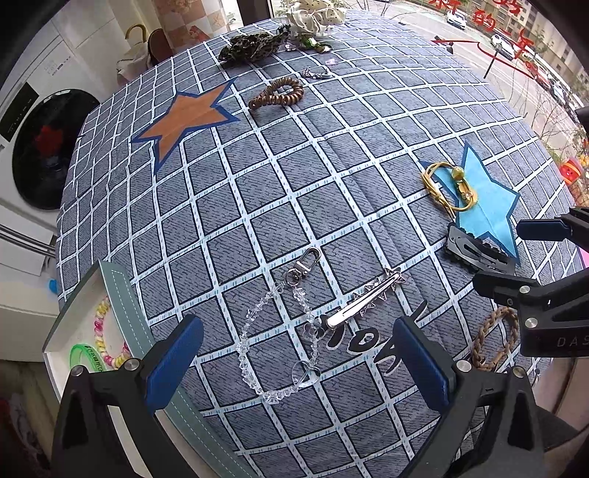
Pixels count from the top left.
Report the depth value at point (x=135, y=257). Give it in centimetres.
Answer: 17.6 centimetres
What depth would a depth sensor at the camera report for point (x=277, y=235) in centimetres?
Answer: 16.8 centimetres
Between point (x=277, y=235) and point (x=429, y=259), what's the distance in centimetres?
Answer: 11.8 centimetres
